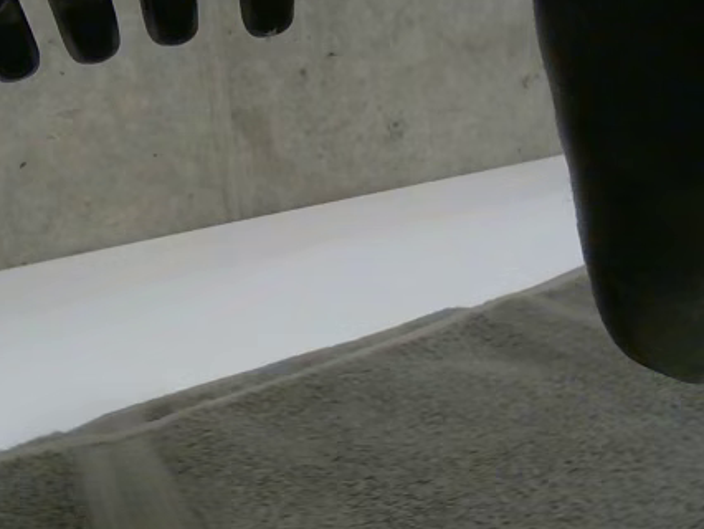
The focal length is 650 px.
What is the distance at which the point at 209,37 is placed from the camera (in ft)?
2.155

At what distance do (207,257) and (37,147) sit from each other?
0.204 metres

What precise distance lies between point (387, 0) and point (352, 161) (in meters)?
0.186

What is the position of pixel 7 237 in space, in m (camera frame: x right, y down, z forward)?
(-0.343, -0.027, 0.613)

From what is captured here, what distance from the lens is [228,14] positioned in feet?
2.167

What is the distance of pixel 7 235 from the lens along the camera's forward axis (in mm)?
613

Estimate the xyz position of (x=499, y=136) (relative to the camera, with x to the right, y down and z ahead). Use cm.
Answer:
(19.1, -16.8, 86.4)

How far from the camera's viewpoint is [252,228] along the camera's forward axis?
27.01 inches

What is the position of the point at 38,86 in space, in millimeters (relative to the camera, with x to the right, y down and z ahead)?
(-302, -172, 593)

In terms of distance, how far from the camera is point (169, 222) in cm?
68.7

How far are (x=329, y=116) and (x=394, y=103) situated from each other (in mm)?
86

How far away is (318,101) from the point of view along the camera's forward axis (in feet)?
2.402

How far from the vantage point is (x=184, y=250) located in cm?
63.1

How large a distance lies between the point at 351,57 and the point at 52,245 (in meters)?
0.389

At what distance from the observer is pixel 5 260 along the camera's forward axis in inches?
24.30

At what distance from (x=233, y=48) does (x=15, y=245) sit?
0.303 metres

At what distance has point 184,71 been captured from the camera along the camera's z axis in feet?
2.146
